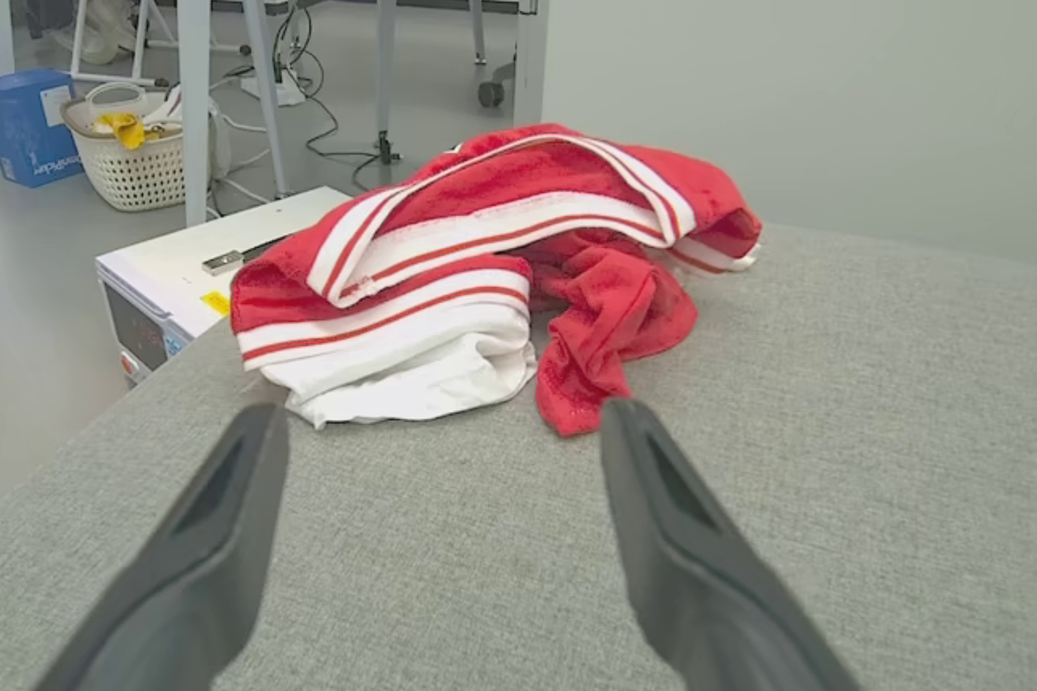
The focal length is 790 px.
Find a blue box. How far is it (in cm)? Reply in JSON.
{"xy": [23, 99], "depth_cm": 137.7}
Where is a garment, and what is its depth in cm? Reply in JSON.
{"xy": [553, 216], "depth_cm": 32.4}
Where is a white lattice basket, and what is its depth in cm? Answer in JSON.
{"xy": [137, 176], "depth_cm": 129.4}
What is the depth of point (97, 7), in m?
2.184
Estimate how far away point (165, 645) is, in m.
0.073
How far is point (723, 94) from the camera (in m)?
0.647
